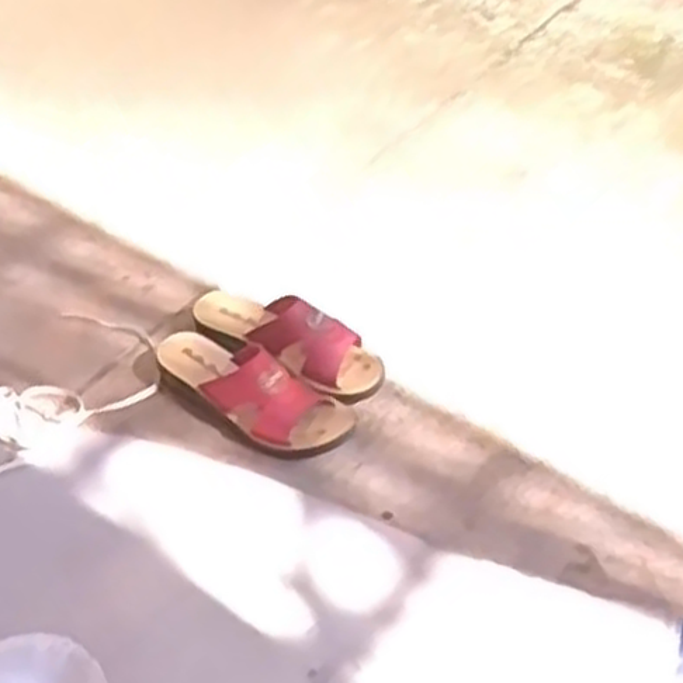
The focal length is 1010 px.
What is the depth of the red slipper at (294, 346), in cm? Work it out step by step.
Edges: (200, 297), (383, 383)
Actual size across the view ≈ 22.1 cm
Size in the image = √((383 − 200)² + (383 − 297)²) = 202 px
Distance = focal length × actual size / size in the image = 1010 × 22.1 / 202 = 110.5 cm
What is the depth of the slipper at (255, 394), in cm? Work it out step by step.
Edges: (167, 336), (332, 448)
Actual size across the view ≈ 20.6 cm
Size in the image = √((332 − 167)² + (448 − 336)²) = 199 px
Distance = focal length × actual size / size in the image = 1010 × 20.6 / 199 = 104.6 cm
